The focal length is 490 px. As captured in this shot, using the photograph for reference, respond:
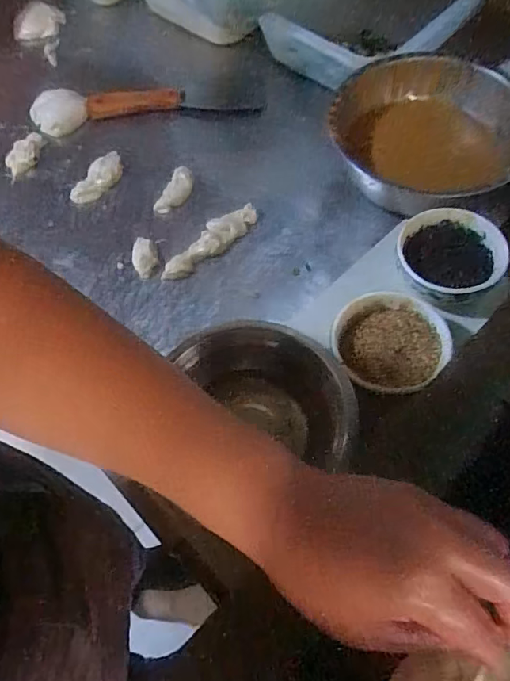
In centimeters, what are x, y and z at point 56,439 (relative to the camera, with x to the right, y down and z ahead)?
(-11.1, 5.5, 27.5)

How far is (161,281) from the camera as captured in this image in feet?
1.717

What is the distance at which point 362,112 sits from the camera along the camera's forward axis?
22.59 inches

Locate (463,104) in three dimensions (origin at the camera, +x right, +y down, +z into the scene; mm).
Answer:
(228, -259, 542)

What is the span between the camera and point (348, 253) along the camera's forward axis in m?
0.513

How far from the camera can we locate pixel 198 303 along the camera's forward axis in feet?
1.672

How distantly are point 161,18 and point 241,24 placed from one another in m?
0.202

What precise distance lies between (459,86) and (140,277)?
1.327 feet

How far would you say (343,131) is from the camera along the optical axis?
1.925ft

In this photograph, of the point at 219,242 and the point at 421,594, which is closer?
the point at 421,594

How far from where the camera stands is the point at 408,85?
545mm

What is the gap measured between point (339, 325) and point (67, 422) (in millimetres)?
233

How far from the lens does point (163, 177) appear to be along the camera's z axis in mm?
582

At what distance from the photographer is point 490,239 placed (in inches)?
17.70

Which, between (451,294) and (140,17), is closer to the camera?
(451,294)

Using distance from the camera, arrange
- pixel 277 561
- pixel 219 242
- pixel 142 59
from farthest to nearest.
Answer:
pixel 142 59 → pixel 219 242 → pixel 277 561

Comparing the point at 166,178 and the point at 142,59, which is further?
the point at 142,59

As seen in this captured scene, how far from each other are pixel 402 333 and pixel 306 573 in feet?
0.800

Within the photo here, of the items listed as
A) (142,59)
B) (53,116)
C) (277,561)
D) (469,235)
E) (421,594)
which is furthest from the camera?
(142,59)

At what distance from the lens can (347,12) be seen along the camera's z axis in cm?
67.5

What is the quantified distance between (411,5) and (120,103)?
1.386ft

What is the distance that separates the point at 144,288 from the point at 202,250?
0.245 feet

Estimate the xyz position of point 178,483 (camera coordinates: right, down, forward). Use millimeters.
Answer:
(-41, 76, 264)
